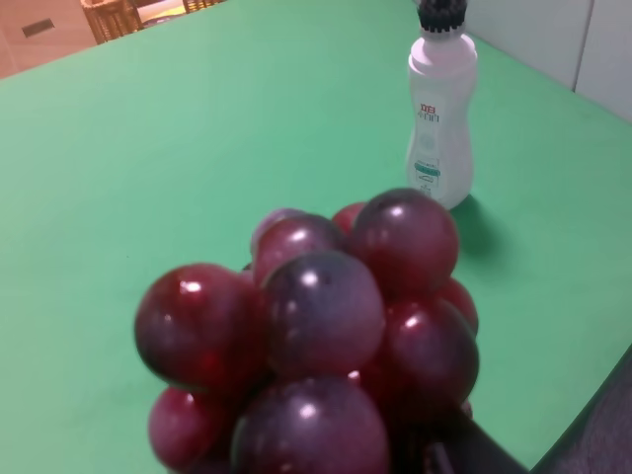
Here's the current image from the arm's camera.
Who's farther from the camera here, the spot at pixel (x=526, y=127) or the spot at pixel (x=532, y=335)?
The spot at pixel (x=526, y=127) lies farther out.
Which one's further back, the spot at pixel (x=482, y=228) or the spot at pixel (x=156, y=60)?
The spot at pixel (x=156, y=60), it's more distant.
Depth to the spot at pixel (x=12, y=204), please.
0.490 meters.
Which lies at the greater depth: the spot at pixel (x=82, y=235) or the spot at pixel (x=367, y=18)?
My answer is the spot at pixel (x=367, y=18).
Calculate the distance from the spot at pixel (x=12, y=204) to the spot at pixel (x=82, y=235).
Estimated: 0.079 meters.
